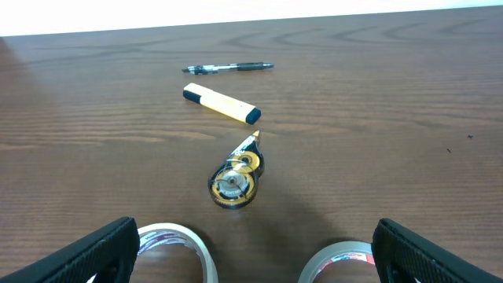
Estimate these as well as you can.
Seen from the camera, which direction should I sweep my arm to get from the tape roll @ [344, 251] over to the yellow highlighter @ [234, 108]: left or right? Left
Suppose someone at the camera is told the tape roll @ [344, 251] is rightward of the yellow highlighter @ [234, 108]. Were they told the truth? Yes
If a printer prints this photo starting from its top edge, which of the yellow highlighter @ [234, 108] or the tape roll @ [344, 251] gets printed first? The yellow highlighter
